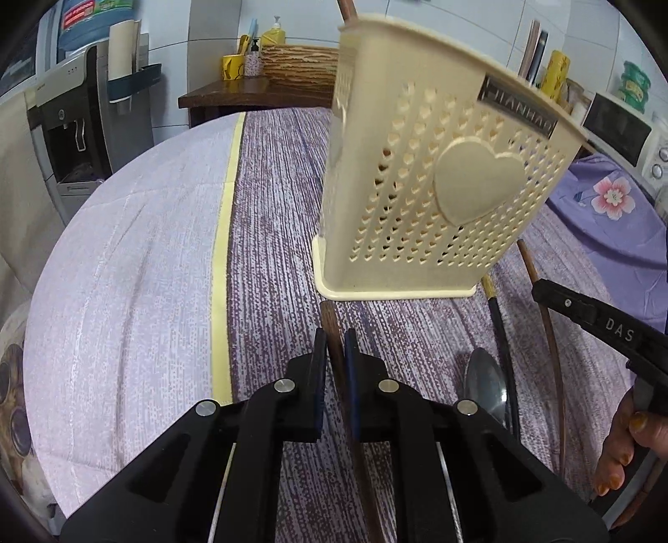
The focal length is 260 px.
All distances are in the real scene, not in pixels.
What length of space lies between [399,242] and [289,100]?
62.5 cm

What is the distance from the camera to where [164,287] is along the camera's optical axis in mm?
149

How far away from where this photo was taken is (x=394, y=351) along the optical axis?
150mm

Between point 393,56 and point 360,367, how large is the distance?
0.110m

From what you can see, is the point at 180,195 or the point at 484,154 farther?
the point at 180,195

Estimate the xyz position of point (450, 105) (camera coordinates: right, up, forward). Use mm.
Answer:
(44, 62, 75)

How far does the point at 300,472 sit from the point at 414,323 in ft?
0.384

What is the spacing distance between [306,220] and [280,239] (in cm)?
3.3

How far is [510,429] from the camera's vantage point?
0.114 m

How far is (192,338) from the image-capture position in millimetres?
132

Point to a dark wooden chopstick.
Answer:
[330, 322]

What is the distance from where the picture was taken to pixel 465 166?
0.096 m

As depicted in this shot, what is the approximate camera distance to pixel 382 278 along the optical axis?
0.530ft

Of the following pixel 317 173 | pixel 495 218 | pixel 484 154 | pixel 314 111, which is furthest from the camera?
pixel 314 111

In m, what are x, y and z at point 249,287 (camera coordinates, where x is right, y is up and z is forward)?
(-0.055, -0.011, 0.163)

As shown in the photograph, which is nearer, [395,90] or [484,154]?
[395,90]

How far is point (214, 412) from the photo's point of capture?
63mm

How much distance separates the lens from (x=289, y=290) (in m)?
0.167

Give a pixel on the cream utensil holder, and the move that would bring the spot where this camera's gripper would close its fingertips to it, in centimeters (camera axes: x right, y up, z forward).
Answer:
(439, 201), offset (5.0, 6.8, -1.8)
